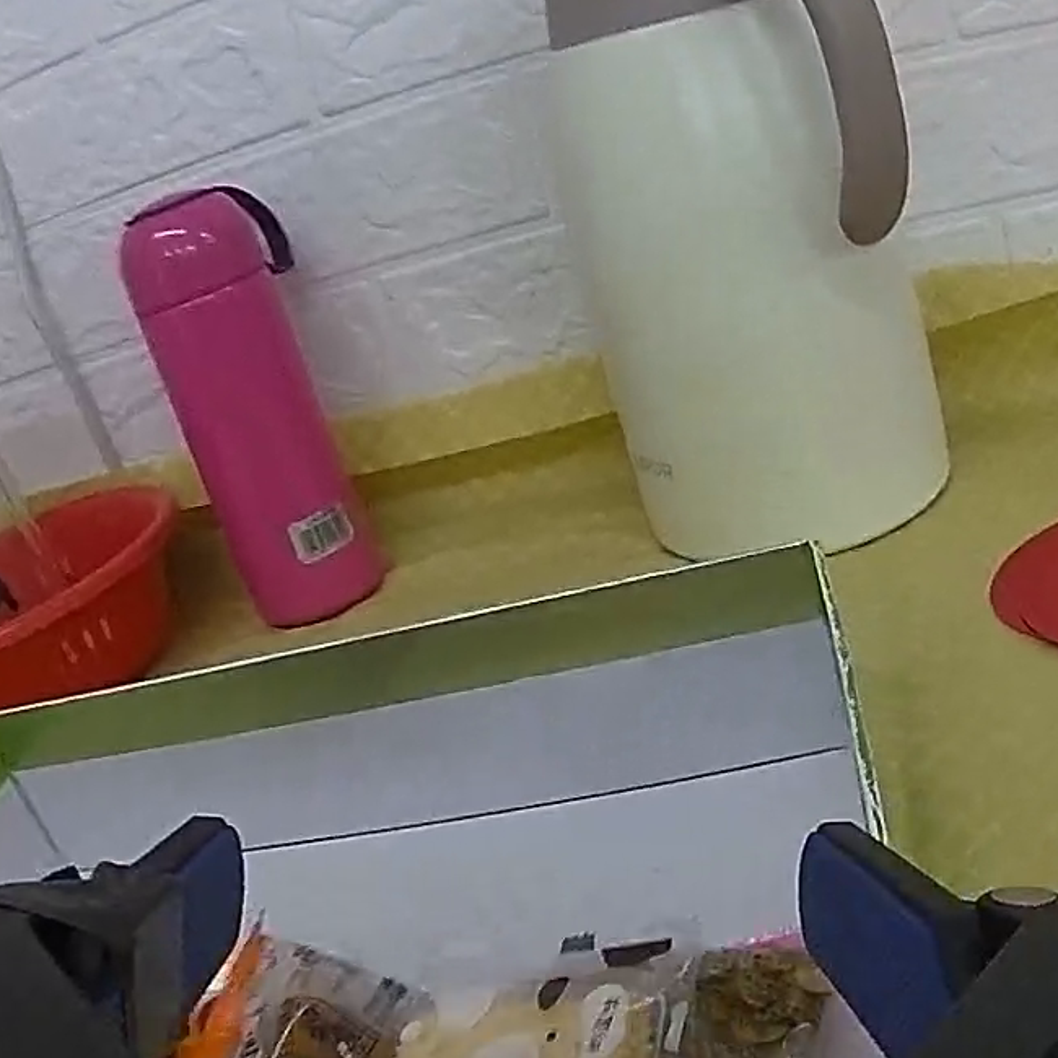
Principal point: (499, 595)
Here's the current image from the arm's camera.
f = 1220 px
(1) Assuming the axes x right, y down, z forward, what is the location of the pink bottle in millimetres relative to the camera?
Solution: (-133, -118, 487)
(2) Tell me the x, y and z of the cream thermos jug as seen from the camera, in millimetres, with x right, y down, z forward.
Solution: (71, -140, 399)
